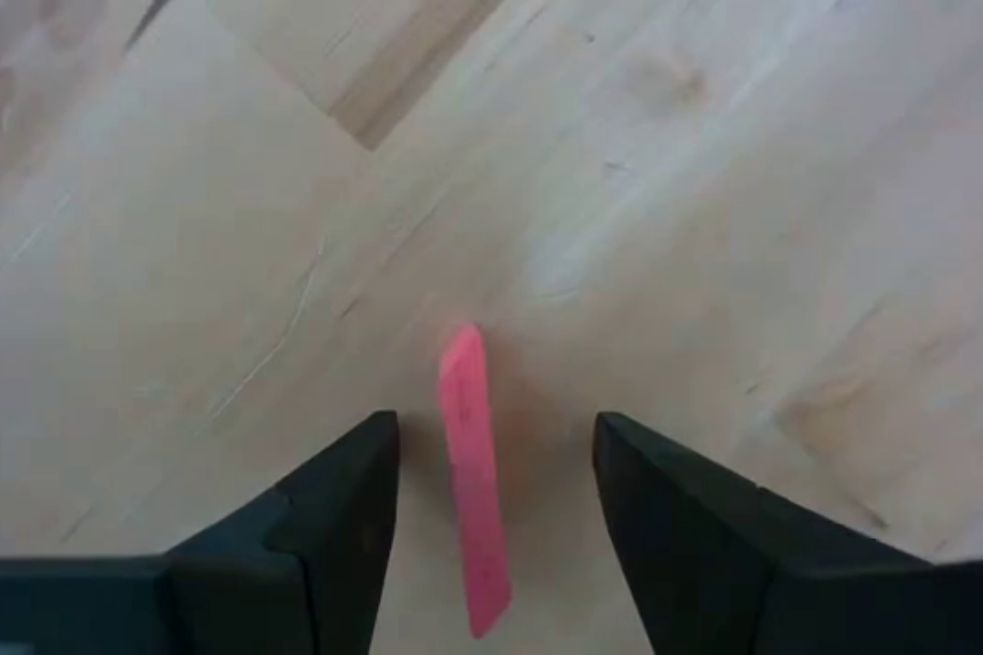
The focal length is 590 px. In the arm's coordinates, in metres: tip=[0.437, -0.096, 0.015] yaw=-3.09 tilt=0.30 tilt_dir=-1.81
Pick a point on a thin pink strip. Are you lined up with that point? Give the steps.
Thin pink strip: pixel (472, 477)
Spot straight below the gripper: (497, 435)
Error right in the image: about -0.006 m
Error up in the image: about -0.004 m
Image right, in the arm's axes = (cos(yaw), sin(yaw)) = (cos(-3.09), sin(-3.09)) = (-0.999, -0.052)
Image up, in the arm's axes = (-sin(yaw), cos(yaw)) = (0.052, -0.999)
Move = error right * image right + error up * image up = -0.006 * (-0.999, -0.052) + (-0.004) * (0.052, -0.999) = (0.006, 0.004) m
New position = tip + move = (0.437, -0.096) + (0.006, 0.004) = (0.443, -0.092) m
Length of the move = sqrt(0.006^2 + 0.004^2) = 0.007 m
Lined up (within 0.02 m)? 0.007 < 0.02, so yes
